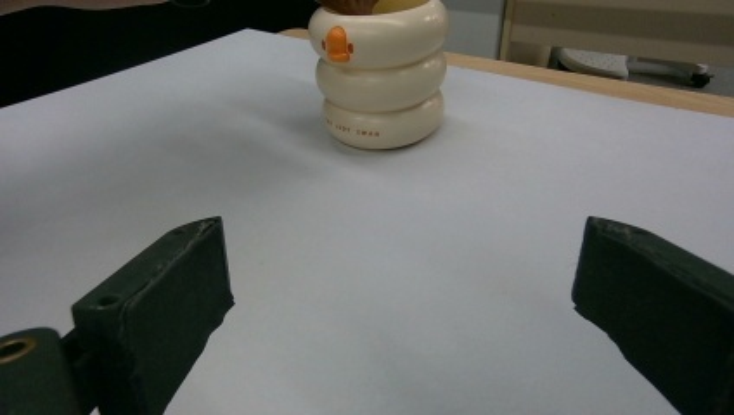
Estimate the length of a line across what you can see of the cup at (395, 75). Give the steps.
Real size: about 9.6 cm
Edges: (315, 75), (444, 75)
Size in pixels = 444 - 315 = 129 px
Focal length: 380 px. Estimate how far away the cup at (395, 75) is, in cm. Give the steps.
Depth = focal length * real size / size in pixels = 380 * 9.6 / 129 = 28.3 cm
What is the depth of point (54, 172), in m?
0.319
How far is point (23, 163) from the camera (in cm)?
33.5
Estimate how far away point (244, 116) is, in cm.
37.3
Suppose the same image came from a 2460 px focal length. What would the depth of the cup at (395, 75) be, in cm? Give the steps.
Depth = focal length * real size / size in pixels = 2460 * 9.6 / 129 = 183.1 cm
